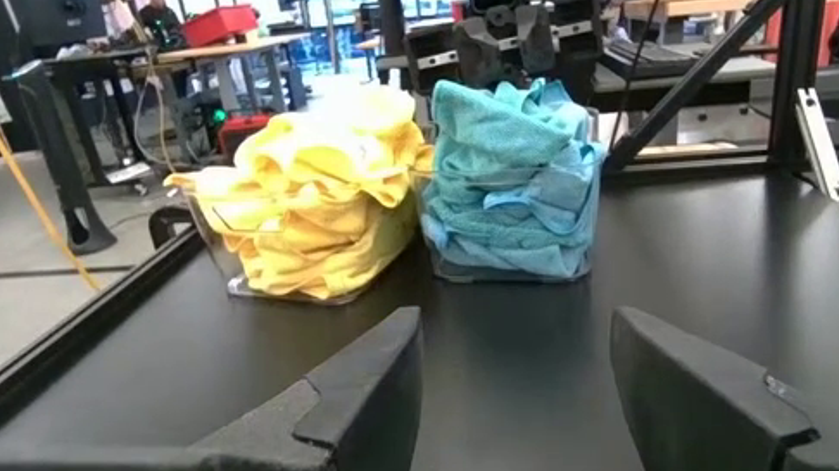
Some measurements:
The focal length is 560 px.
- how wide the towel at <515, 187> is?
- 138 millimeters
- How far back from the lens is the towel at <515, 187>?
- 453 millimeters
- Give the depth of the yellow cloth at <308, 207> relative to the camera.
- 458 millimeters
